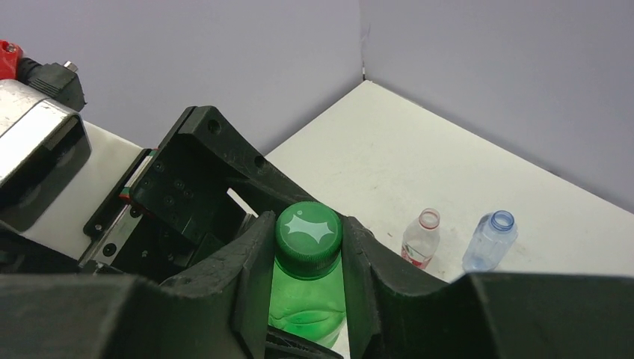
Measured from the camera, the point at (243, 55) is 68.0 centimetres away.
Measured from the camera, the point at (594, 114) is 56.7 centimetres away.
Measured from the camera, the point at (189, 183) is 17.2 centimetres away.
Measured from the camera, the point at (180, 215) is 16.7 centimetres away.
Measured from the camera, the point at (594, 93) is 54.8 centimetres away.
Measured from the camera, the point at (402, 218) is 70.3 centimetres away.
